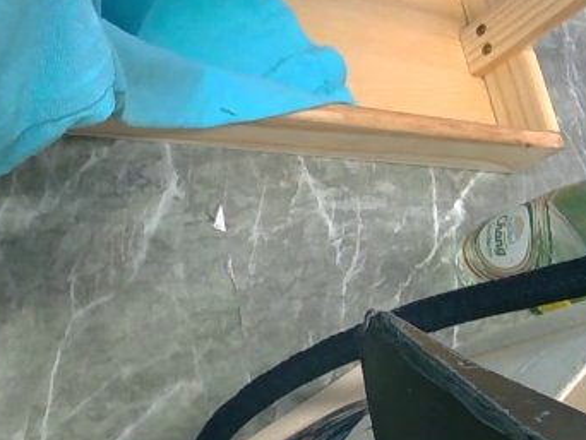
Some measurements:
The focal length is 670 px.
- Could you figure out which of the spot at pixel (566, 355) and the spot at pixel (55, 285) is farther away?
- the spot at pixel (55, 285)
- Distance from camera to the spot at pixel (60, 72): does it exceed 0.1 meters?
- yes
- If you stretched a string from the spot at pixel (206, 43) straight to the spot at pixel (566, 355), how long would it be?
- approximately 0.360 meters
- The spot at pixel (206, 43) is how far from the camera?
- approximately 0.490 meters
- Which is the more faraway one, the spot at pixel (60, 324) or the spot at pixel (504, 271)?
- the spot at pixel (504, 271)
